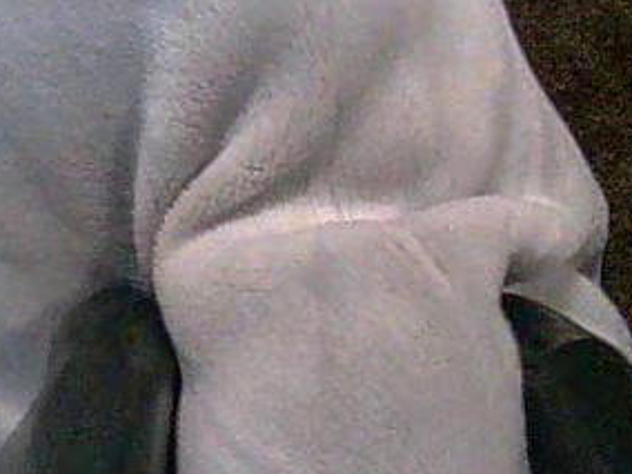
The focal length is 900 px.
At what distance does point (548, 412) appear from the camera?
75mm

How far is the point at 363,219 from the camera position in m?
0.09

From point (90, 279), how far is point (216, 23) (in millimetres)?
30

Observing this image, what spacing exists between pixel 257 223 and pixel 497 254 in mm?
25

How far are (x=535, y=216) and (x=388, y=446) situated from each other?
0.04m

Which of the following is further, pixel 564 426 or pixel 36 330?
pixel 36 330

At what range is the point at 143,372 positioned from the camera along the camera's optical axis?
77mm

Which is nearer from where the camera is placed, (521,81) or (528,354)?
(528,354)

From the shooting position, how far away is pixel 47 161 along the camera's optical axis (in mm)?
87

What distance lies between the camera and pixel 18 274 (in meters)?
0.09

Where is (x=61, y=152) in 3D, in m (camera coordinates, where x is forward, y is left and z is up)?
(0.086, 0.025, 0.008)

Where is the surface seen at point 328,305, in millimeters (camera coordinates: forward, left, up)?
(77, -1, -6)

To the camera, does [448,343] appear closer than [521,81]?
Yes

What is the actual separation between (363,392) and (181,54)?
0.03 metres

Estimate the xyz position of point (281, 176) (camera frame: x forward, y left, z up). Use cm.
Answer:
(8.2, 0.3, 0.5)

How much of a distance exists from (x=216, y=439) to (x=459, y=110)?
4.5 cm

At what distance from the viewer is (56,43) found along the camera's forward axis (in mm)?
81

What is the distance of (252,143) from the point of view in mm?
82

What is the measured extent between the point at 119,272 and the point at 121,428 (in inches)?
0.98

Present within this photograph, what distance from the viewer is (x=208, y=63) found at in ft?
0.26

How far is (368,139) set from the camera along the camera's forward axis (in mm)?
87
